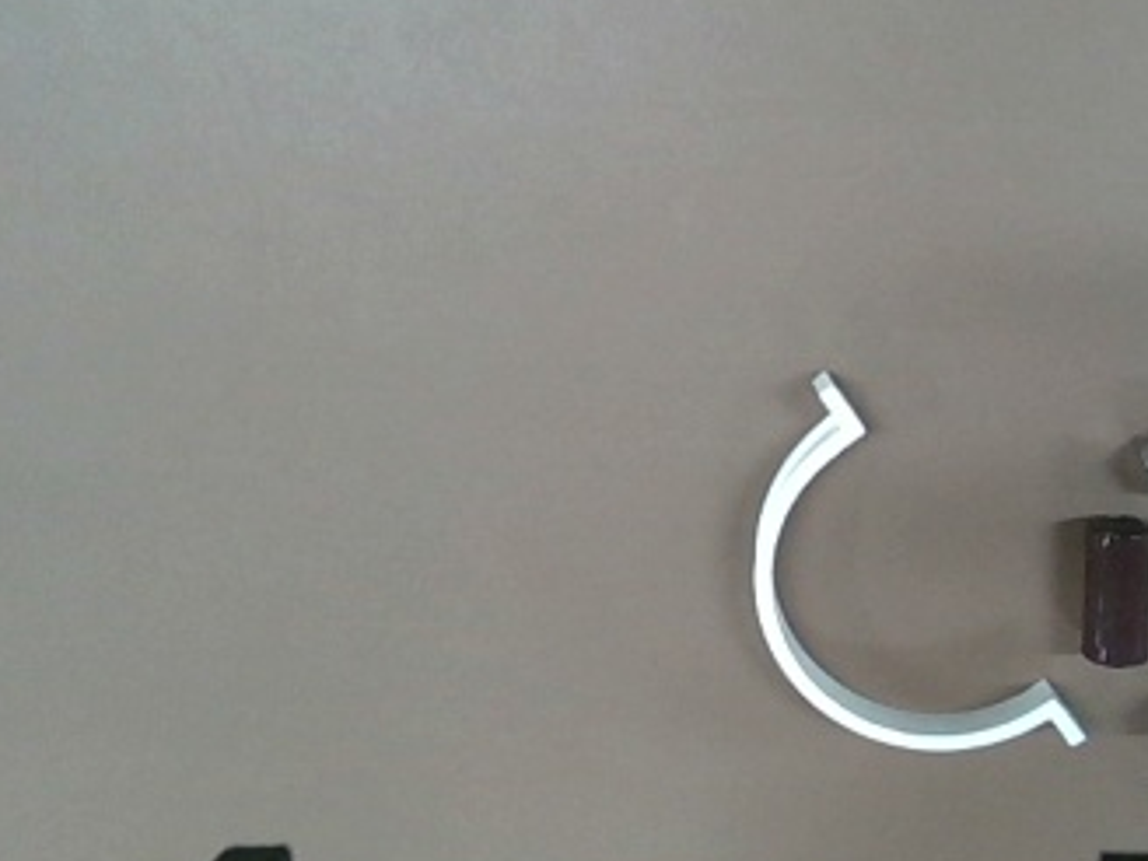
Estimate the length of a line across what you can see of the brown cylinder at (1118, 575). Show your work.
Physical size ≈ 6.6 cm
Edge pixels: (1115, 667), (1121, 516)
Size in pixels = √((1121 - 1115)² + (667 - 516)²) = 151 px
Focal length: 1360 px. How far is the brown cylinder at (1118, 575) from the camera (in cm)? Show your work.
Depth = focal length × physical size / size in pixels = 1360 × 6.6 / 151 = 59.4 cm
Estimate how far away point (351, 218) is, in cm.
56.9
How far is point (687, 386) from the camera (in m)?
0.586
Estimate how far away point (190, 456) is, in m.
0.591
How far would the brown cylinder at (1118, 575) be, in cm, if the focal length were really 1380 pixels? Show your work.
Depth = focal length × physical size / size in pixels = 1380 × 6.6 / 151 = 60.3 cm
